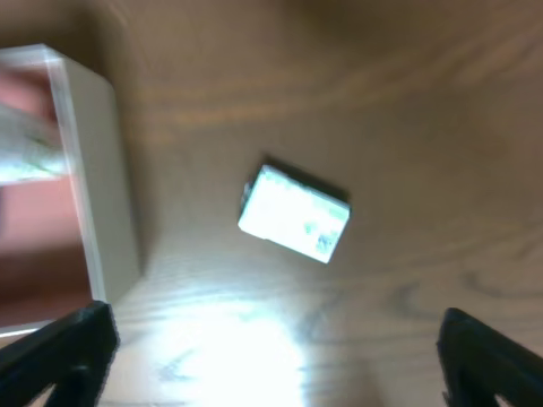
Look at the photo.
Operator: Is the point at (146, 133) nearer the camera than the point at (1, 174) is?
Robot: no
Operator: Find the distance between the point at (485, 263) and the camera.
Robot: 35.4 cm
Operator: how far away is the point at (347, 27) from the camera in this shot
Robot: 32.6 cm
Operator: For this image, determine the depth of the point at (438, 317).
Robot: 35.8 cm
